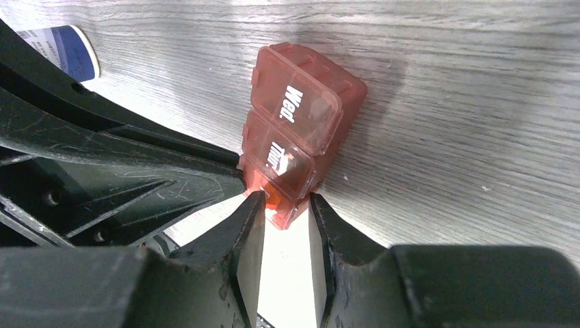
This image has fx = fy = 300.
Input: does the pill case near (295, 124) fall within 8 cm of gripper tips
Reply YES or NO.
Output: YES
